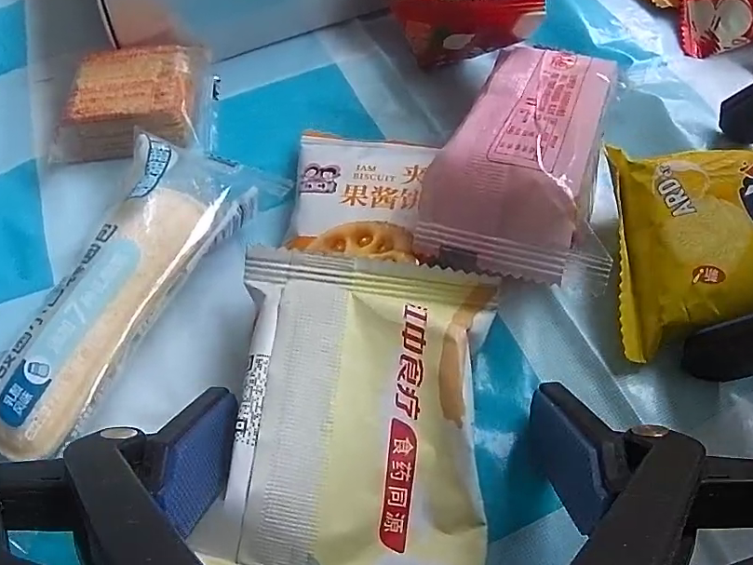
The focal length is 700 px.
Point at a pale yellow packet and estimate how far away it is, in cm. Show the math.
Pixel: (361, 428)
Edges: (239, 410), (473, 433)
Size in pixels = sqrt((473 - 239)^2 + (433 - 410)^2) = 235 px
Real size ≈ 5.0 cm
Depth = focal length * real size / size in pixels = 700 * 5.0 / 235 = 14.9 cm
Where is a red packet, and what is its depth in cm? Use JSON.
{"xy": [459, 9], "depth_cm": 21.0}
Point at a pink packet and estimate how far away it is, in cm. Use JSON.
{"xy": [519, 158], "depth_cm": 16.7}
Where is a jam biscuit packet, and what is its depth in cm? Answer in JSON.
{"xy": [356, 205], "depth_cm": 19.0}
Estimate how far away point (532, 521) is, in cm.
14.6
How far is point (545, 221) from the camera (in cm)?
16.4
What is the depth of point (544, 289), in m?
0.185
